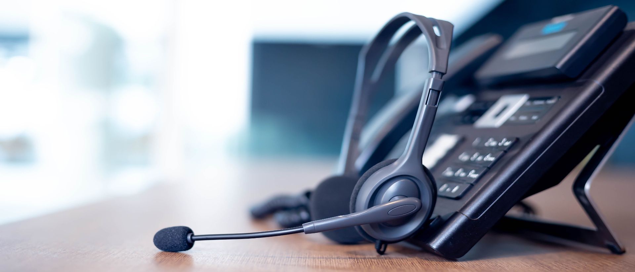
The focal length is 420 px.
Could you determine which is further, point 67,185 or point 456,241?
point 67,185

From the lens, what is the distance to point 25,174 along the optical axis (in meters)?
1.43

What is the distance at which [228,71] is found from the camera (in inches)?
192

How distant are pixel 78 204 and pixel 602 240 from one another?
2.44 ft

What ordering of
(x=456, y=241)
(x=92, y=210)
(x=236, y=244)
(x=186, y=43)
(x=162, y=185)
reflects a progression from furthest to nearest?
1. (x=186, y=43)
2. (x=162, y=185)
3. (x=92, y=210)
4. (x=236, y=244)
5. (x=456, y=241)

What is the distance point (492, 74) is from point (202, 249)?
405 mm

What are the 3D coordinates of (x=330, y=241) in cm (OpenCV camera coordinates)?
(1, 11, 45)

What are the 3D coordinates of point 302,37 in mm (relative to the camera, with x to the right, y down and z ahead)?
(-226, -1512, 6398)

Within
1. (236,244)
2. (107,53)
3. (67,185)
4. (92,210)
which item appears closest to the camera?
(236,244)

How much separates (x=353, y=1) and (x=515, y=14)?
67.4 inches

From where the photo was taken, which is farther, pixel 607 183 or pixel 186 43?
pixel 186 43

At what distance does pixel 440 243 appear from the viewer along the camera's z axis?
0.35 m

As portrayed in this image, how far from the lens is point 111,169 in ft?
5.89

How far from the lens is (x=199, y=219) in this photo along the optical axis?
1.93 ft

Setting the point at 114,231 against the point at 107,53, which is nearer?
the point at 114,231

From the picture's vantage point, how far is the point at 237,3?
4.45 metres

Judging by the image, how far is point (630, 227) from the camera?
568 mm

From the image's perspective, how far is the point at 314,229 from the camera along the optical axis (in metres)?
0.34

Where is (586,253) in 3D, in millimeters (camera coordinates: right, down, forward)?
(266, 116, 411)

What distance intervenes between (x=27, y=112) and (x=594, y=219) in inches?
61.1

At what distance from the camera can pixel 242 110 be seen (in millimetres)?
5711

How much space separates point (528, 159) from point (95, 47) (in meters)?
1.72

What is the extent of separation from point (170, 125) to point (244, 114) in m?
4.41
